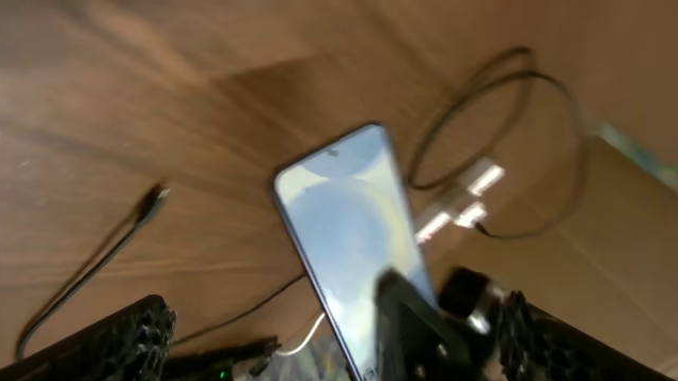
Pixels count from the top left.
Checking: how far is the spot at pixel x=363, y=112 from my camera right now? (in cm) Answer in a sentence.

I'd say 29.3 cm.

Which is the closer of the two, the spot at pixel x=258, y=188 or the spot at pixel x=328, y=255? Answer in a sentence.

It's the spot at pixel x=328, y=255.

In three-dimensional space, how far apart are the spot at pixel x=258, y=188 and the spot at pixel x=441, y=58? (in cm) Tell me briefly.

Around 19.0 cm.

